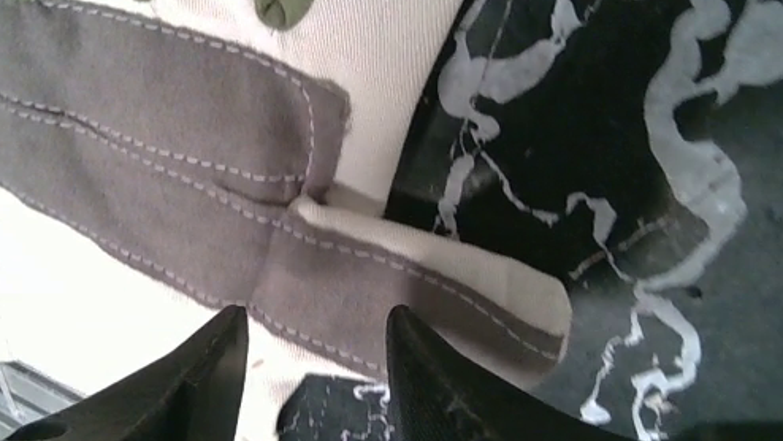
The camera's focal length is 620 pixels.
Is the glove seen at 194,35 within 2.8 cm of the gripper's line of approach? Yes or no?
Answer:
no
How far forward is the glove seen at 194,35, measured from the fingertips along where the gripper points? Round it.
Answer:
roughly 5 cm
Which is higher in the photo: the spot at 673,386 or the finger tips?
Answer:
the finger tips
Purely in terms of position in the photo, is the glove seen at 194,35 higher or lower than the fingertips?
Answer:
higher
